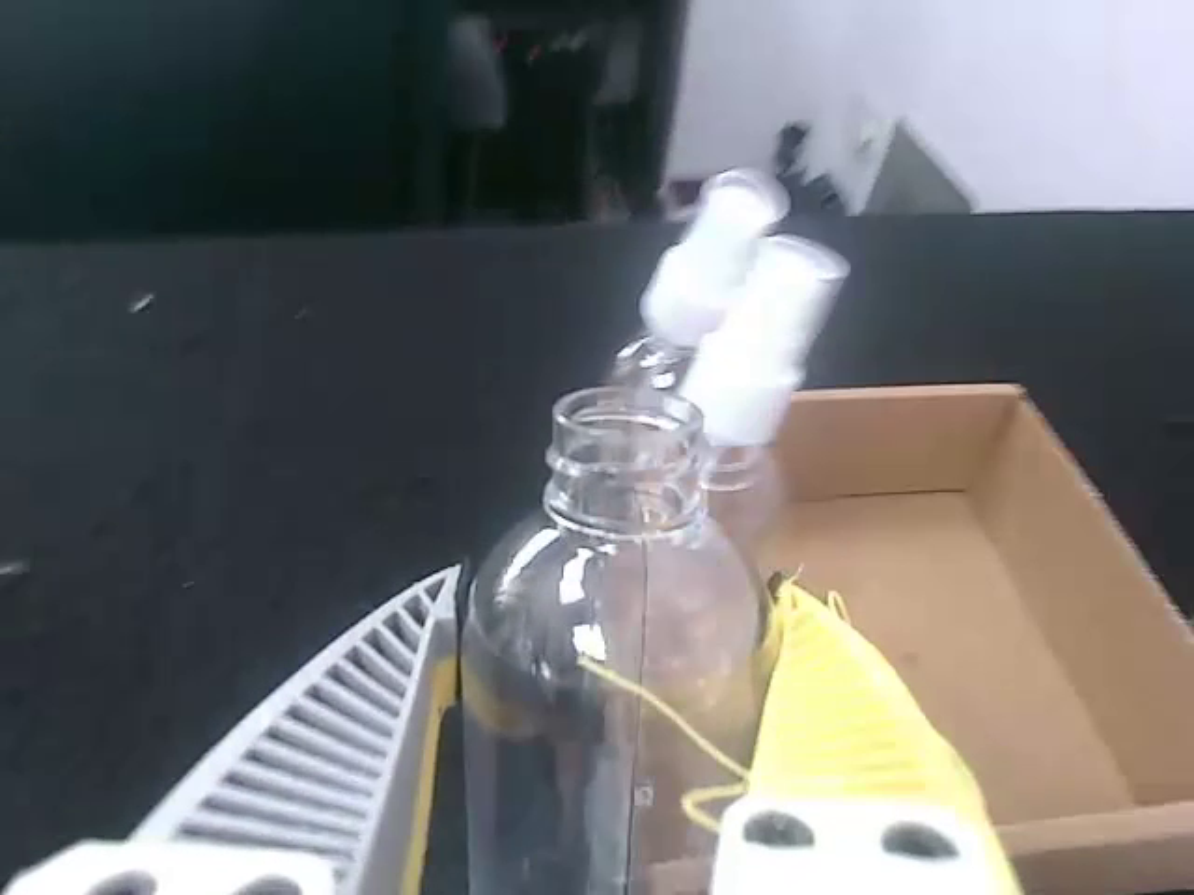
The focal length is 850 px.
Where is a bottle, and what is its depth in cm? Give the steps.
Pixel: (620, 577)
Edges: (463, 641), (762, 641)
Apparent size = 762 - 463 = 299 px
Physical size ~ 3.9 cm
Distance = focal length * physical size / apparent size = 850 * 3.9 / 299 = 11.1 cm
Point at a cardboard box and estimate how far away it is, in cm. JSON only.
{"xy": [972, 550], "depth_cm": 31.4}
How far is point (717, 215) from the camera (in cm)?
19.4
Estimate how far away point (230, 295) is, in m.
0.407
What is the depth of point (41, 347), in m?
0.375
